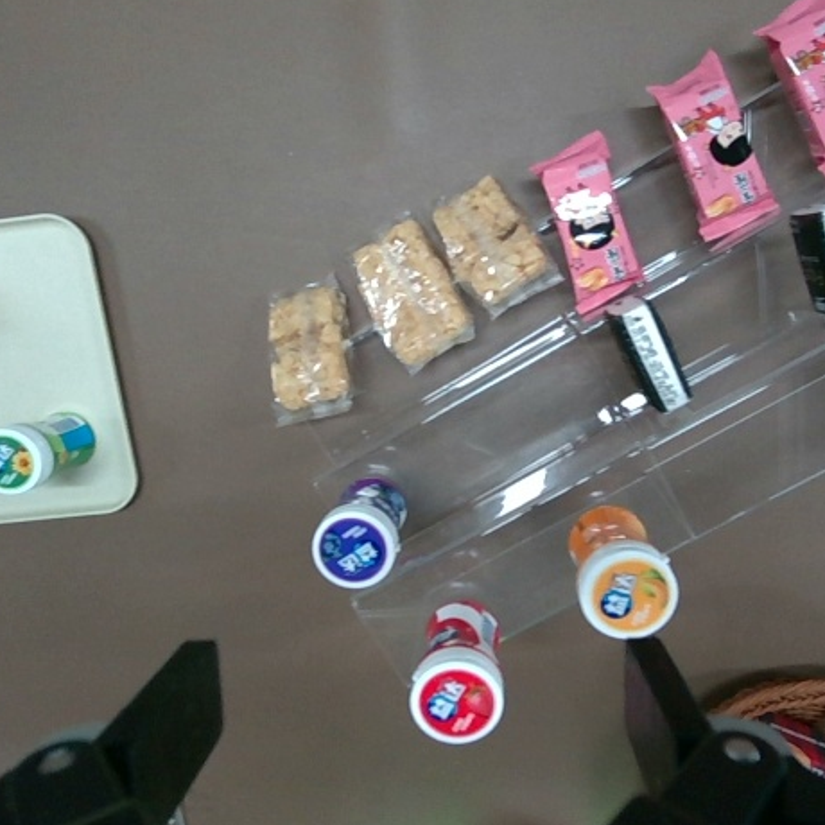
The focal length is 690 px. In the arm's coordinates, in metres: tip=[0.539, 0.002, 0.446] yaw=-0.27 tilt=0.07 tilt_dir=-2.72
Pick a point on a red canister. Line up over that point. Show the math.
Red canister: at (458, 689)
Going straight down, the gripper lands at: (491, 380)
Error right in the picture ≈ -0.016 m
Error up in the picture ≈ -0.150 m
Picture right, in the arm's axes = (cos(yaw), sin(yaw)) = (cos(-0.27), sin(-0.27)) = (0.964, -0.267)
Picture up, in the arm's axes = (-sin(yaw), cos(yaw)) = (0.267, 0.964)
Move = error right × picture right + error up × picture up = -0.016 × (0.964, -0.267) + (-0.150) × (0.267, 0.964) = (-0.055, -0.140) m
New position = tip + move = (0.539, 0.002) + (-0.055, -0.140) = (0.484, -0.138) m
Distance to move = √((-0.055)² + (-0.140)²) = 0.150 m
Lined up before the move (within 0.02 m)? 0.150 ≥ 0.02, so no
